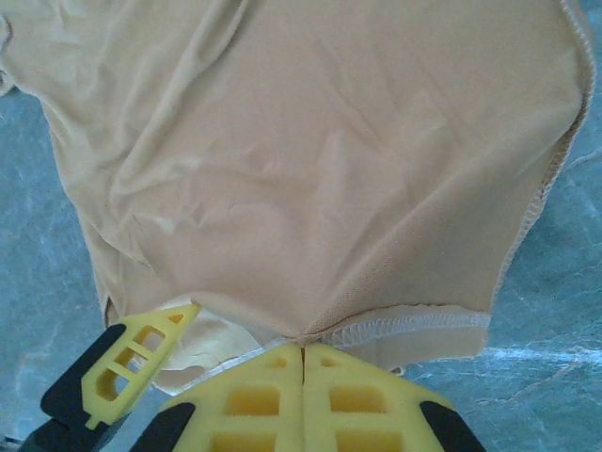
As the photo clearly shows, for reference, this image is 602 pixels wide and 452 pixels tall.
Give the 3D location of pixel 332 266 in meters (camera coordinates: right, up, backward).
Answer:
(0.013, -0.021, -0.180)

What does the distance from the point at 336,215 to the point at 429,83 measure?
85 mm

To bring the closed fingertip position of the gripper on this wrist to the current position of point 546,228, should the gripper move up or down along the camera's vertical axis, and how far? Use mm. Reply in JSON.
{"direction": "up", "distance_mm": 33}

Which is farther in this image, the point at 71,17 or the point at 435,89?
the point at 71,17

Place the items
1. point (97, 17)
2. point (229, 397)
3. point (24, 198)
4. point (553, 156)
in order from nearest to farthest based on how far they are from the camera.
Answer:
point (229, 397)
point (553, 156)
point (97, 17)
point (24, 198)

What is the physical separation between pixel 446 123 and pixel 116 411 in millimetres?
194

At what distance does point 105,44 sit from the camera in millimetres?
302

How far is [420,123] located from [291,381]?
159mm

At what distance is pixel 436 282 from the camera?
0.16m

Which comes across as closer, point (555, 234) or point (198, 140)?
point (555, 234)

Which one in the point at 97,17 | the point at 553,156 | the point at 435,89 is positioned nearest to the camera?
the point at 553,156

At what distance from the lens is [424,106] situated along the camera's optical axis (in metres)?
0.19

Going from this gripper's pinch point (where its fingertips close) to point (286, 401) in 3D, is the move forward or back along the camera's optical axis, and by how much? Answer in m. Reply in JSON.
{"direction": "back", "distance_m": 0.029}

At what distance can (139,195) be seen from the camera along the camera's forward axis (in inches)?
10.87

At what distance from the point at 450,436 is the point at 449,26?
7.50 inches

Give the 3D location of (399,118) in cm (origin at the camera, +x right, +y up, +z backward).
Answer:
(5.0, 5.5, -19.3)

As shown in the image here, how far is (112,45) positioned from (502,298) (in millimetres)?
337

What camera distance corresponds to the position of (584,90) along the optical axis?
157 mm

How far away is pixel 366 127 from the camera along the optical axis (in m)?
0.20

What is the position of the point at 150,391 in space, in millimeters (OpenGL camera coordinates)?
(-145, -159, -344)

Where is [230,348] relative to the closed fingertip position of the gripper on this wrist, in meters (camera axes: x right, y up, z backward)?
(-0.043, -0.037, -0.117)

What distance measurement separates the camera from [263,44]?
0.23 m

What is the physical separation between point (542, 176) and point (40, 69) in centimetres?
42.5

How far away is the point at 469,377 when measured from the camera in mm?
203

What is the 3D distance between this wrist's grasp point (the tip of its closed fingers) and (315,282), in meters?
0.09

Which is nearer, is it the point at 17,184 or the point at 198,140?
the point at 198,140

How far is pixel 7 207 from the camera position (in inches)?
16.78
